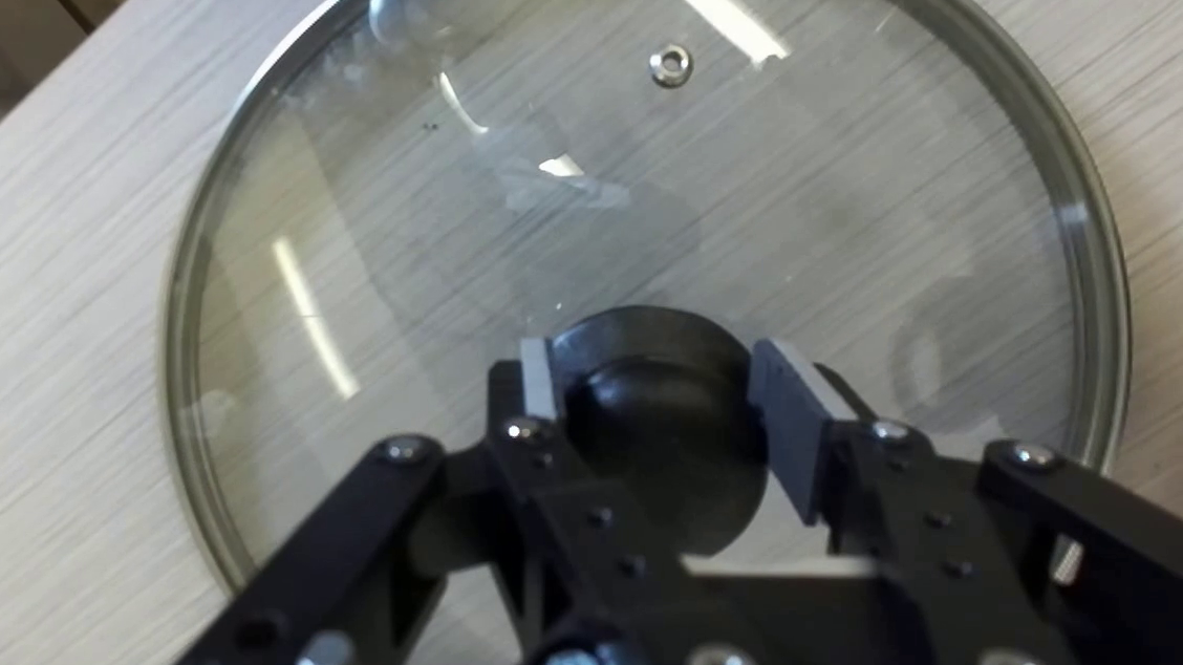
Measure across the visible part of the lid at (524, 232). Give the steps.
Physical size ~ 23.8 cm
Edges: (172, 282), (1086, 154)
Size in pixels = sqrt((1086 - 172)**2 + (282 - 154)**2) = 923 px
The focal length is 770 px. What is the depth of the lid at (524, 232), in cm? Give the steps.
Distance from the camera = focal length * physical size / size in pixels = 770 * 23.8 / 923 = 19.9 cm
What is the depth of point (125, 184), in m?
0.212
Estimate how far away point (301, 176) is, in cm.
20.8
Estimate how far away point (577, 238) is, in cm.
20.8
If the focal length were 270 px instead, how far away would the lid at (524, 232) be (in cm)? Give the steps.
Distance from the camera = focal length * physical size / size in pixels = 270 * 23.8 / 923 = 7.0 cm
